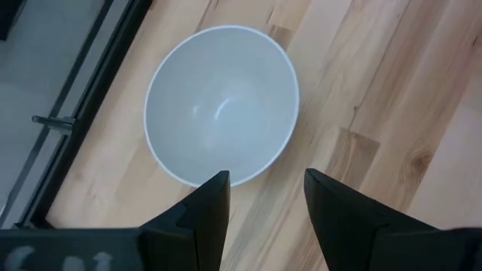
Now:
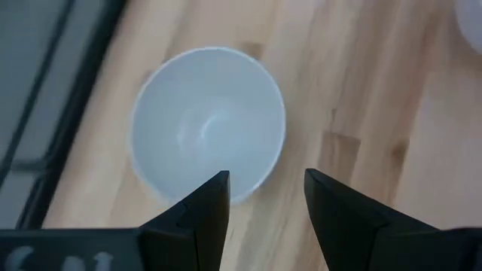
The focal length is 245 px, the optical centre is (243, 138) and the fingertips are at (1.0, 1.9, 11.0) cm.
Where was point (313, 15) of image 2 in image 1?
[347, 11]
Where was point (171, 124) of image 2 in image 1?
[186, 100]
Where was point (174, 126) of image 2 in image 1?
[189, 103]
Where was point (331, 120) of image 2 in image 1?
[351, 118]
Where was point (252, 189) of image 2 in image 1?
[253, 175]
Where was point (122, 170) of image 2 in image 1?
[138, 139]
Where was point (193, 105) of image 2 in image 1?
[210, 84]
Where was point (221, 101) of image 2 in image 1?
[239, 84]
